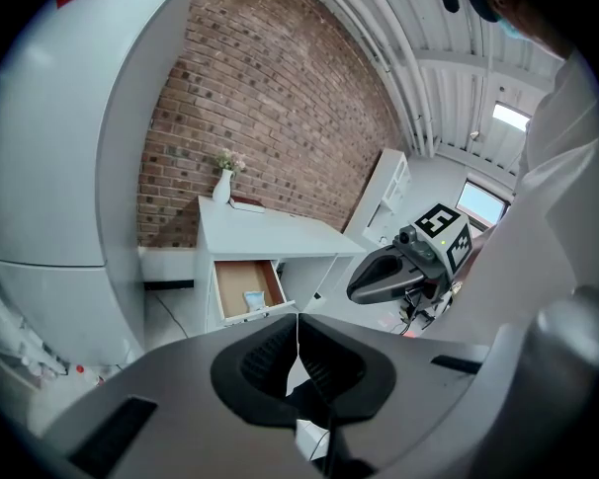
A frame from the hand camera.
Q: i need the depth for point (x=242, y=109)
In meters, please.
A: 0.735 meters from the camera.
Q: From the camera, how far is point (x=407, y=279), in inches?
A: That's 6.8 inches.
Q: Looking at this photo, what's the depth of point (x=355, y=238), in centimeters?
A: Maybe 205.1 centimeters.
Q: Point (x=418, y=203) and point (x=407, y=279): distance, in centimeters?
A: About 327.0 centimeters apart.
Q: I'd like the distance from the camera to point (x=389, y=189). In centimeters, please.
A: Around 178.6 centimeters.
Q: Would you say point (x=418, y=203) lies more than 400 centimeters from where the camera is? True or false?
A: false
